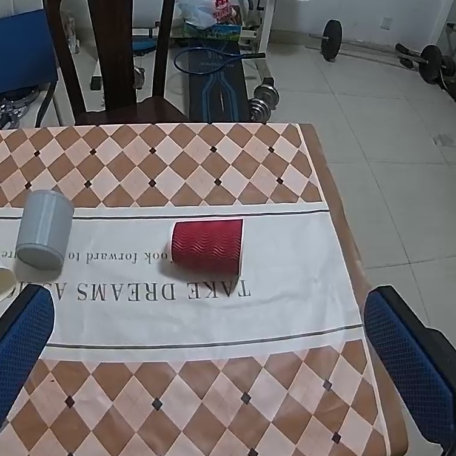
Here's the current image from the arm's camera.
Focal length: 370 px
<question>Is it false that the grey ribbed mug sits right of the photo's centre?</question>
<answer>Yes.</answer>
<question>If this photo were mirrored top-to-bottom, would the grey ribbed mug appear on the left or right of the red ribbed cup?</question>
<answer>Left.</answer>
